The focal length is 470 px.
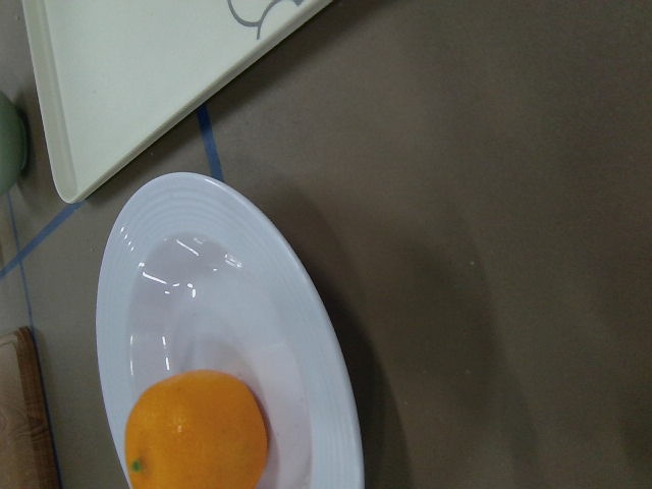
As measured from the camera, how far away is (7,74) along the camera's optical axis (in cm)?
50.6

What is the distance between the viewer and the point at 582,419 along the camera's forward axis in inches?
5.73

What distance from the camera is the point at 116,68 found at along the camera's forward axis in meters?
0.329

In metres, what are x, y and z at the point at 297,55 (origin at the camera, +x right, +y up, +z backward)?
(-0.013, 0.085, -0.214)

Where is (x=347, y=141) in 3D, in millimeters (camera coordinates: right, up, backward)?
(9, 43, -199)

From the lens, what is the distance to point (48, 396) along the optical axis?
0.514m

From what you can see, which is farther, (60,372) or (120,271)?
(60,372)

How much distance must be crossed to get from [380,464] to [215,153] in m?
0.179

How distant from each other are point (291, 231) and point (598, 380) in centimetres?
13.9

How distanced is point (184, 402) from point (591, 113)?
0.664ft

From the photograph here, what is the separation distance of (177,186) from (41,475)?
0.471 m

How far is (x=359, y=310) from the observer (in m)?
0.202

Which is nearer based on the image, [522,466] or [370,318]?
[522,466]

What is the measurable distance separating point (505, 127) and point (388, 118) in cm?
4.7

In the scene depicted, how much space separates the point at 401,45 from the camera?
17.7 centimetres

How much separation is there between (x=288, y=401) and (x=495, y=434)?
0.335ft

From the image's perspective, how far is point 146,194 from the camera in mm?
249

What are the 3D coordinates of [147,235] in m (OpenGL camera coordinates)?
(-0.099, 0.004, -0.260)

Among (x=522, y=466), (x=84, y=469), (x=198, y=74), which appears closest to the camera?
(x=522, y=466)

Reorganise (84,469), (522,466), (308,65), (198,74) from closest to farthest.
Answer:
(522,466) → (308,65) → (198,74) → (84,469)

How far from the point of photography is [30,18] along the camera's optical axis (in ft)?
1.356

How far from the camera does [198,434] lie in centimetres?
21.5

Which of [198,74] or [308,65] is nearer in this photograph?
[308,65]
